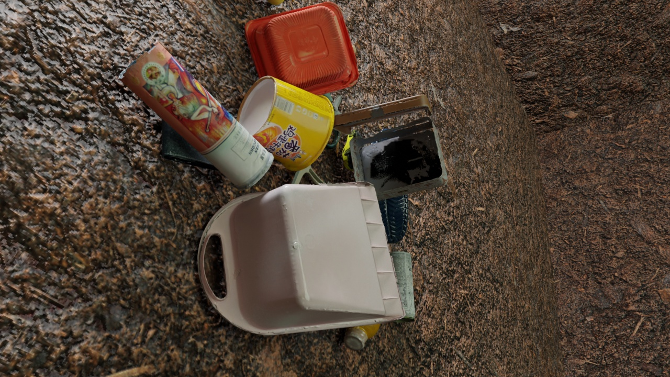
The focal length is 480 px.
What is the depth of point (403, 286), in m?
1.021
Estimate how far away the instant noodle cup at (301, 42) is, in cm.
85.4
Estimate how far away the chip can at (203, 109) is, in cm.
64.1
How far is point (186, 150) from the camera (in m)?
0.682
